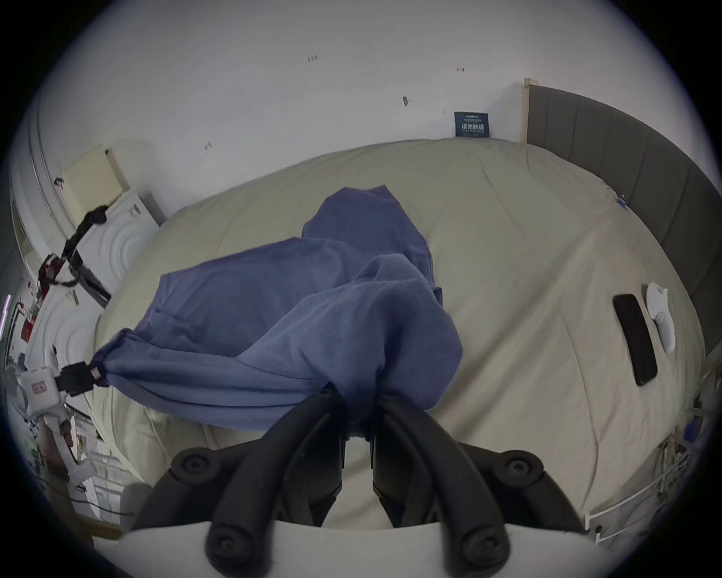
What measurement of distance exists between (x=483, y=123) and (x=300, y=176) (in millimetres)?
876

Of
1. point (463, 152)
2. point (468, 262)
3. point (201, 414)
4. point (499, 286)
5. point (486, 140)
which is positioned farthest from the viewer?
point (486, 140)

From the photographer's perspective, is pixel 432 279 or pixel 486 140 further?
pixel 486 140

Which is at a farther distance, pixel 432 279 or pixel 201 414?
pixel 432 279

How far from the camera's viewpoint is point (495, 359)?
0.606 feet

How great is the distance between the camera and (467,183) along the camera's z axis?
1.319 ft

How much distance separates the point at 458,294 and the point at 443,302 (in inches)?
0.91

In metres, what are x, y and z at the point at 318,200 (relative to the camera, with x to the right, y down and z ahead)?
(-0.100, -0.208, 0.468)

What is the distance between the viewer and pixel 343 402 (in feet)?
0.29

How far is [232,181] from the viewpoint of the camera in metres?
0.91

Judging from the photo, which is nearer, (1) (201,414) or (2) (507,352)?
(1) (201,414)

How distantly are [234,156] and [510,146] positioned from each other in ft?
4.11

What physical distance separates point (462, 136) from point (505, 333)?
3.287ft

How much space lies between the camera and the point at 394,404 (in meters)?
0.08

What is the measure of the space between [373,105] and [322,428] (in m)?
1.04

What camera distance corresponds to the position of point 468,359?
0.634 feet

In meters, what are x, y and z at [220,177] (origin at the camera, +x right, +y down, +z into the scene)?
(-0.760, -0.602, 0.886)

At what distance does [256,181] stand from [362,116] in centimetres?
53.9

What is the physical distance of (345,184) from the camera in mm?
500

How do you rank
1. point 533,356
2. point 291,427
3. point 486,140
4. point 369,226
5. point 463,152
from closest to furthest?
point 291,427
point 533,356
point 369,226
point 463,152
point 486,140

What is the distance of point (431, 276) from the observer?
0.855ft

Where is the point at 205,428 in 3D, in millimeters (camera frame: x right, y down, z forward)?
(-193, 171, 180)

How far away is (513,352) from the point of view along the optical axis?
184 mm
